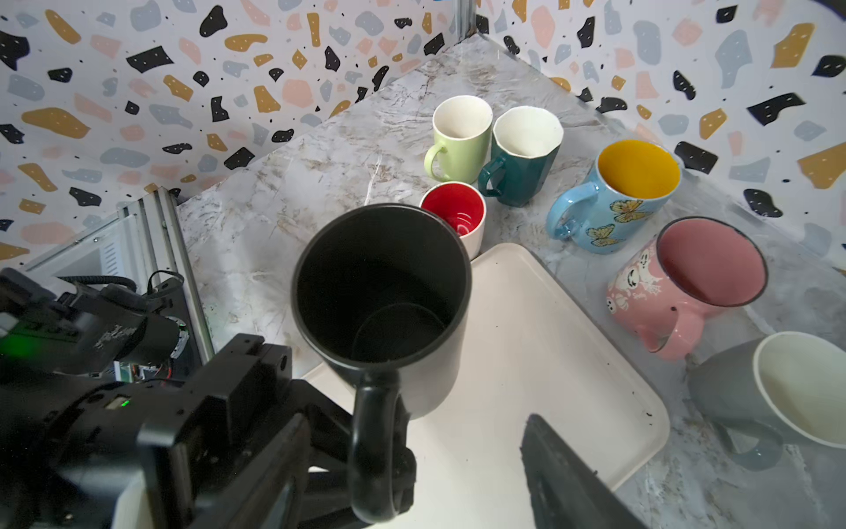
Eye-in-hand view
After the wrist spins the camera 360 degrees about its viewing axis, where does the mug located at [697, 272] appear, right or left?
right
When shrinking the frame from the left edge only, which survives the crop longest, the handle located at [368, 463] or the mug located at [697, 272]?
the mug
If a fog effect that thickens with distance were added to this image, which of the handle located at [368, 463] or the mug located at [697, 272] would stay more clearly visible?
the handle
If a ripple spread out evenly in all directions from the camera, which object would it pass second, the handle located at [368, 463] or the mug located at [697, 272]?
the mug
